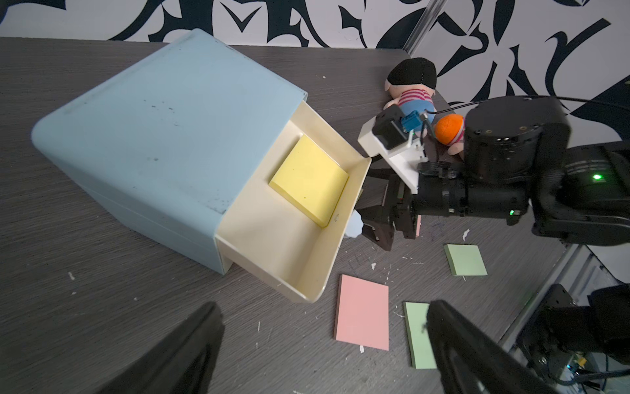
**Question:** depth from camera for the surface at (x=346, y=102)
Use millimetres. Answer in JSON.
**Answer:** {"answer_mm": 530}

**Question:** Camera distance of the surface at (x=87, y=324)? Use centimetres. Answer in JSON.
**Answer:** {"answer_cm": 22.2}

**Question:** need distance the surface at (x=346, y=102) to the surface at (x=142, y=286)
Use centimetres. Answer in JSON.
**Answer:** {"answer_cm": 48.7}

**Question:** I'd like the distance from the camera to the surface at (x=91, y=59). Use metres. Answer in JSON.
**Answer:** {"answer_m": 0.363}

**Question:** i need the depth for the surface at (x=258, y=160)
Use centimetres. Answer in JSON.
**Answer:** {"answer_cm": 17.8}

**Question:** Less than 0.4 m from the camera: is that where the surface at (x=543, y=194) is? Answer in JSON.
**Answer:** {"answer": true}

